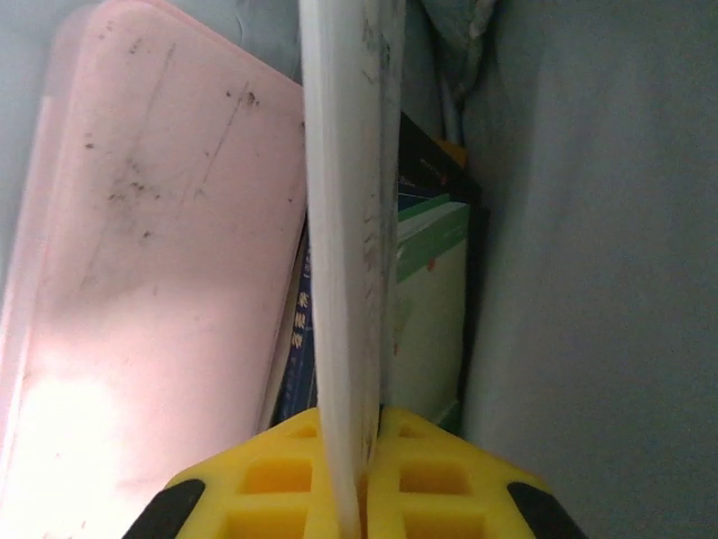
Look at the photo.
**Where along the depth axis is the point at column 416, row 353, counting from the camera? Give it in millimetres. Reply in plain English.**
The estimated depth of the point at column 416, row 353 from the camera is 204 mm.

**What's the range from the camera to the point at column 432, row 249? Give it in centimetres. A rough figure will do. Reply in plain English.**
The distance between the lens and the point at column 432, row 249 is 20 cm.

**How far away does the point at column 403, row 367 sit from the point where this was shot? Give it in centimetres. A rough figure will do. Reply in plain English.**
Measured from the camera, the point at column 403, row 367 is 20 cm away.

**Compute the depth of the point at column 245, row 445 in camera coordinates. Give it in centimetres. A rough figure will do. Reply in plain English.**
The distance from the camera to the point at column 245, row 445 is 7 cm.

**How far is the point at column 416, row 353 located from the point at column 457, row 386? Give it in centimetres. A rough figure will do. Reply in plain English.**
The distance separating the point at column 416, row 353 and the point at column 457, row 386 is roughly 6 cm.

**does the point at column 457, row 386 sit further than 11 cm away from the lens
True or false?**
True

